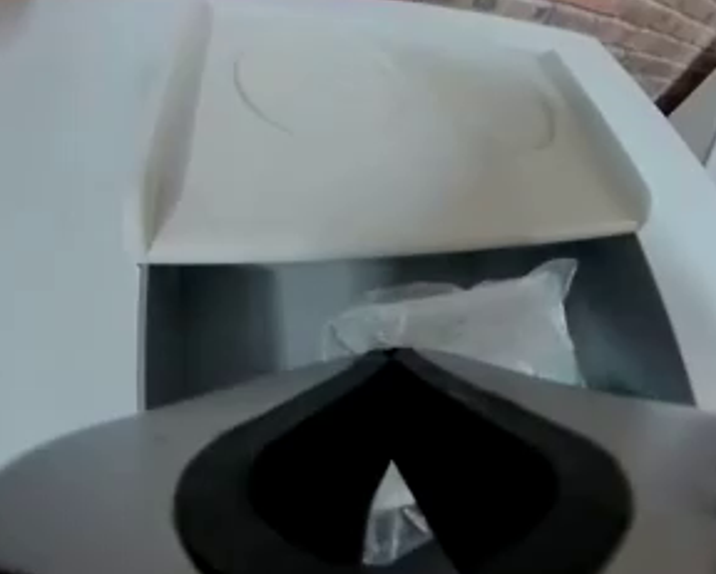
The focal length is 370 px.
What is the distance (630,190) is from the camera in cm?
17.5

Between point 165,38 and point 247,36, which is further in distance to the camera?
point 165,38

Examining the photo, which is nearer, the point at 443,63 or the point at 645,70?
the point at 443,63

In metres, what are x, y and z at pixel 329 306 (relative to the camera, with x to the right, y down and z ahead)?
(-0.014, 0.010, 0.187)

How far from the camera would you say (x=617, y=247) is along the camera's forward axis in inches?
7.34

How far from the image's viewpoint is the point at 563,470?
5.6cm

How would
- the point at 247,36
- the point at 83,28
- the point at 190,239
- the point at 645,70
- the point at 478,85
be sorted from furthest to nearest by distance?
the point at 645,70 → the point at 83,28 → the point at 478,85 → the point at 247,36 → the point at 190,239

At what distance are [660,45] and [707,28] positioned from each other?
185 millimetres

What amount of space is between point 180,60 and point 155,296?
101 mm

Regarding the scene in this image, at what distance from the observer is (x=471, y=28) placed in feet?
1.146

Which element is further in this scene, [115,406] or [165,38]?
[165,38]

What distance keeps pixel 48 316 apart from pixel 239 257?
0.403 feet

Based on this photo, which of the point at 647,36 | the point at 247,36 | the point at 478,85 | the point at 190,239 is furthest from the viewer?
the point at 647,36

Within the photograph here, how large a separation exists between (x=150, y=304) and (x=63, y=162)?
146 mm

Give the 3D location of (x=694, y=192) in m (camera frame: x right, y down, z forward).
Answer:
(0.386, -0.082, 0.331)

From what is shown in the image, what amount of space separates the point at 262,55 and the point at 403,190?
9.4 centimetres

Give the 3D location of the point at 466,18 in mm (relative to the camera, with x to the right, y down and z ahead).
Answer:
(131, -313, 356)

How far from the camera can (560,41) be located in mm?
397

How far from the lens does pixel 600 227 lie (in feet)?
0.555

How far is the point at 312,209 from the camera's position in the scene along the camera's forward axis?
13.3 cm

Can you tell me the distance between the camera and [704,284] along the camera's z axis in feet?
0.924

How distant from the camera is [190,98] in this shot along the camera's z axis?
13.3 centimetres

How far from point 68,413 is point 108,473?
5.33 inches
